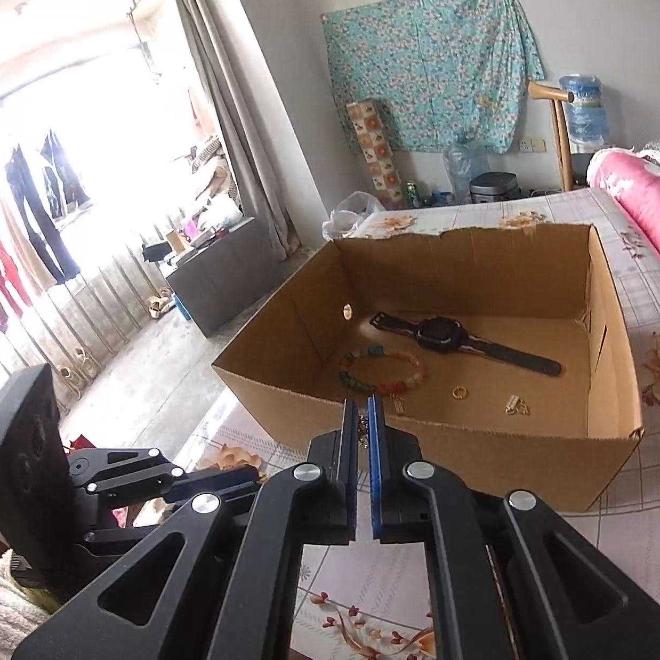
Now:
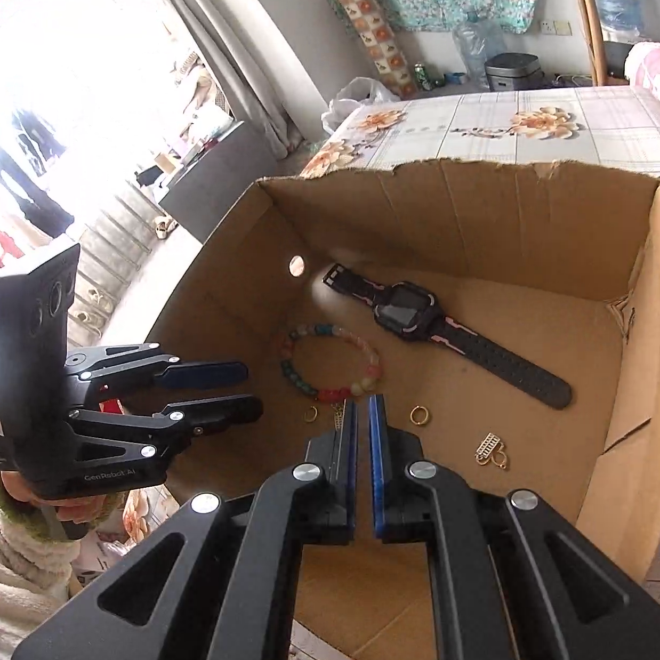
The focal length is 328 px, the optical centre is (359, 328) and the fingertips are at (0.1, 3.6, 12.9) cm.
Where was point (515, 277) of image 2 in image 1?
[513, 309]
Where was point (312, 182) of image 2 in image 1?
[379, 242]
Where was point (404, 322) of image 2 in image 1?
[440, 337]
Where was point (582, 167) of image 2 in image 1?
[547, 226]
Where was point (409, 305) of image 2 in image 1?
[442, 328]
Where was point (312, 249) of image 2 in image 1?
[359, 300]
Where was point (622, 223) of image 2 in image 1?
[574, 257]
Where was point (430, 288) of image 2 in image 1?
[455, 318]
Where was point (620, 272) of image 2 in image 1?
[579, 294]
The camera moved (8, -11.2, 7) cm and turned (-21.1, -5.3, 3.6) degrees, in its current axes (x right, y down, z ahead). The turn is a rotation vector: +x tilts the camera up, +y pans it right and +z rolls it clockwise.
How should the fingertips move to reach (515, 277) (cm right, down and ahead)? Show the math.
Match in image 1: (513, 309)
Lens distortion: large, but it has little effect on this depth
Without the rotation = (513, 309) rotated by (21.1, 5.3, -3.6) degrees = (565, 161)
Disparity in y = 161 - 277 = -116 px
Pixels from centre = 161 - 328 = -167 px
Depth = (focal length * move down - pixels from centre * move ahead) / disparity = (328 * (-11.2) - (-167) * 7) / (-116) = (-3673.6 - (-1169)) / (-116) = -2504.6 / (-116) = 21.6 cm
Right of the camera ≈ 11.3 cm
Down from the camera ≈ -3.7 cm
Offset = (right, down, depth) - fingertips = (11.3, -3.7, 21.6) - (0.1, 3.6, 12.9) = (11.2, -7.3, 8.7) cm
If I closed now, would that point be between the fingertips? no
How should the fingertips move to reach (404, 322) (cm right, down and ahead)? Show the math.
Match in image 1: (440, 337)
Lens distortion: small
Without the rotation = (440, 337) rotated by (21.1, 5.3, -3.6) degrees = (476, 203)
Disparity in y = 203 - 322 = -119 px
Pixels from centre = 203 - 328 = -125 px
Depth = (focal length * move down - pixels from centre * move ahead) / disparity = (328 * (-11.2) - (-125) * 7) / (-119) = (-3673.6 - (-875)) / (-119) = -2798.6 / (-119) = 23.5 cm
Right of the camera = (x - centre x) * depth / focal length = (404 - 359) * 23.5 / 328 = 3.2 cm
Down from the camera = (y - centre y) * depth / focal length = (322 - 328) * 23.5 / 328 = -0.4 cm
Offset = (right, down, depth) - fingertips = (3.2, -0.4, 23.5) - (0.1, 3.6, 12.9) = (3.1, -4.0, 10.6) cm
If I closed now, would that point be between the fingertips? no
